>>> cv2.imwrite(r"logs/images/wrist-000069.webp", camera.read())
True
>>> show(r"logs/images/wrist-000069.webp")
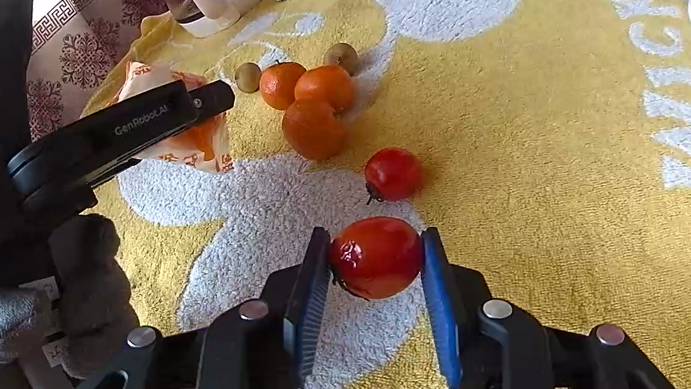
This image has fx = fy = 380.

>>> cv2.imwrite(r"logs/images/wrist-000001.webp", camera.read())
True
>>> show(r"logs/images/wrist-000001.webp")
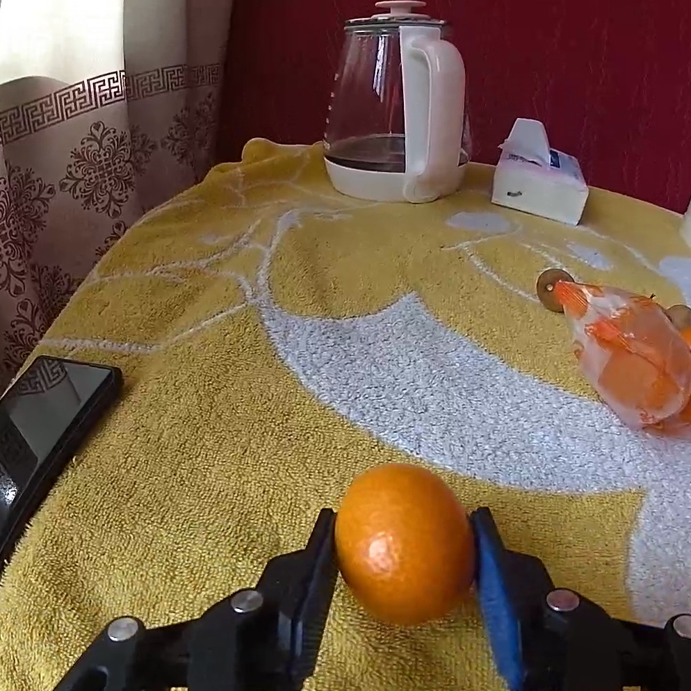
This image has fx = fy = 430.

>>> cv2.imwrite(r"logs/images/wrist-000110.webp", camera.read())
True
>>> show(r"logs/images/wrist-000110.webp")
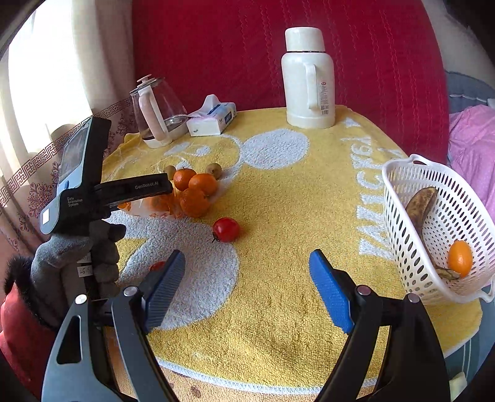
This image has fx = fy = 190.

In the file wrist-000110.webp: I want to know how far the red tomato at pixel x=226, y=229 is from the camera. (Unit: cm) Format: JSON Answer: {"result_cm": 20.1}
